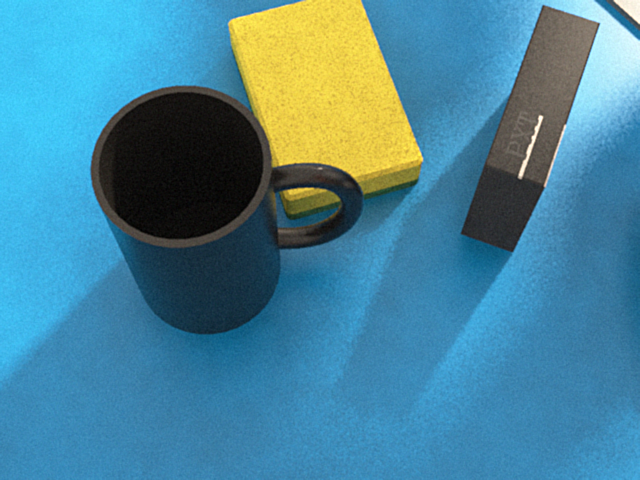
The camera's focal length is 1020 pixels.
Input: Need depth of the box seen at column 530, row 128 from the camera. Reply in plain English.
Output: Along the camera's viewing axis, the box seen at column 530, row 128 is 41.9cm out.
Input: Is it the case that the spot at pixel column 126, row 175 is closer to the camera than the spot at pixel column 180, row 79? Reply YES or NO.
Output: YES
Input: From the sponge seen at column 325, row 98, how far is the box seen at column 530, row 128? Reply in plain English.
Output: From the sponge seen at column 325, row 98 to the box seen at column 530, row 128 it is 10.6cm.
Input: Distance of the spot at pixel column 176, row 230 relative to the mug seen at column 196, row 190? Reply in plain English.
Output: The real-world distance between the mug seen at column 196, row 190 and the spot at pixel column 176, row 230 is approximately 2.3cm.
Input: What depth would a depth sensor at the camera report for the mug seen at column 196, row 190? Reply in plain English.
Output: Seen from the camera, the mug seen at column 196, row 190 lies at a depth of 46.8cm.
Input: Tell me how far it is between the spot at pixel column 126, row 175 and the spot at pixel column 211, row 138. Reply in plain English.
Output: The straight-line distance between the spot at pixel column 126, row 175 and the spot at pixel column 211, row 138 is 3.8cm.
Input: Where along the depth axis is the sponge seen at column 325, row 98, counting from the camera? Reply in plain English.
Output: Seen from the camera, the sponge seen at column 325, row 98 lies at a depth of 47.9cm.
